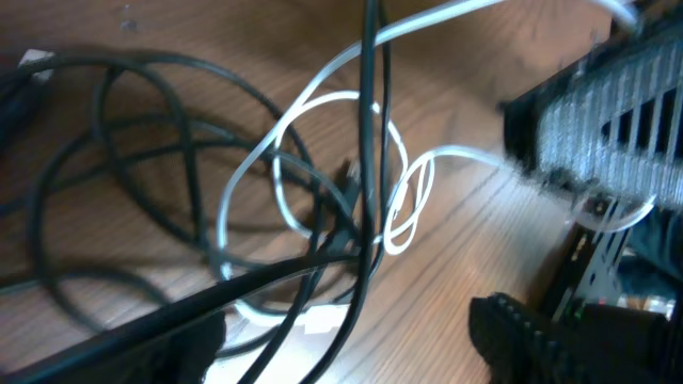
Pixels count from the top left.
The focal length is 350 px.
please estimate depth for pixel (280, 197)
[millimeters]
Roughly 206 mm.
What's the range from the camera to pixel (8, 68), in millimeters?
About 146 mm from the camera.
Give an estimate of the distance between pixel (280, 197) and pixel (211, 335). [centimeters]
roughly 11.6 cm
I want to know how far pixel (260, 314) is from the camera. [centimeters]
Looks like 19.1 cm.
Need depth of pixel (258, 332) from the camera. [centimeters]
Looks like 19.1 cm.
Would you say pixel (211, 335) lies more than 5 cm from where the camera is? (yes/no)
yes
